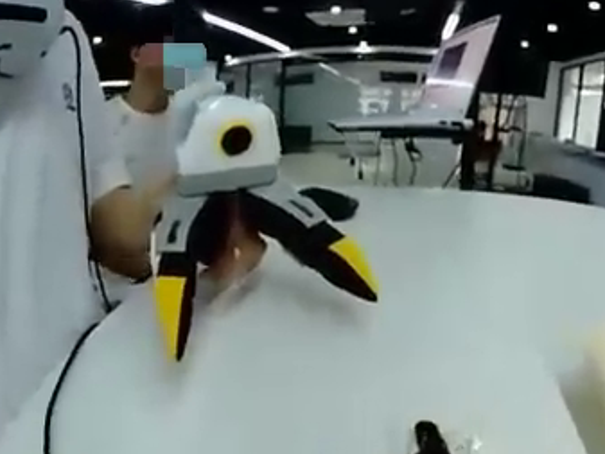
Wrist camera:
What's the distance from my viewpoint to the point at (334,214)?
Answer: About 0.496 metres.
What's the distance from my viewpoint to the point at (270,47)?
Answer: About 5.581 metres.
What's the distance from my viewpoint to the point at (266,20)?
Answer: About 5.318 metres.
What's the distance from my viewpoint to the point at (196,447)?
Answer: About 0.160 metres.
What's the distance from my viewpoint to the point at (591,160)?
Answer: About 2.222 metres.
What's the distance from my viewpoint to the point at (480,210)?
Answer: About 0.536 metres.
